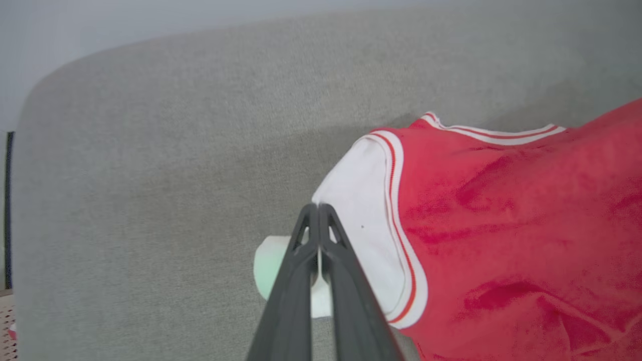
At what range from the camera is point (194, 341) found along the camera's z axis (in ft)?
0.710

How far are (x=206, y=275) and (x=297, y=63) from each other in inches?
9.93

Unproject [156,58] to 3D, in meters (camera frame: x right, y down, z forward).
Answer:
(-0.200, -0.142, 0.296)

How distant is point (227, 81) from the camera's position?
0.286m

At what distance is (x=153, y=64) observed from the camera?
0.959 feet

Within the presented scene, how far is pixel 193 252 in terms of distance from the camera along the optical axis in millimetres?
234

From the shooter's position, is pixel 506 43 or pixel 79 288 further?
pixel 506 43

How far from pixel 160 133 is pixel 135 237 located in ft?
0.361

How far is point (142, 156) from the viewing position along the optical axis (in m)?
0.257

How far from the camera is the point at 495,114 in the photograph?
295mm

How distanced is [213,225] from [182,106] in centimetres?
14.1

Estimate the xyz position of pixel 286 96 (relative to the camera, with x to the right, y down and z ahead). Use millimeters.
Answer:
(-38, -90, 284)

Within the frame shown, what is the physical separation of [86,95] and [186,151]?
15.3cm

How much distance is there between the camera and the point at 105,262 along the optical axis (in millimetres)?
230

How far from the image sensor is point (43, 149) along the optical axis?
26.3 cm

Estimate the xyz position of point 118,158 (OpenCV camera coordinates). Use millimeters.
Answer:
(-214, -17, 256)

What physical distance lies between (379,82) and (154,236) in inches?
11.63

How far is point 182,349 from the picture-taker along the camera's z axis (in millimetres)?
214

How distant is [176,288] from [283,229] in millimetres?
111

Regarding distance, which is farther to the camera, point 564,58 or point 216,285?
point 564,58

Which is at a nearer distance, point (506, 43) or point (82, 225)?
point (82, 225)
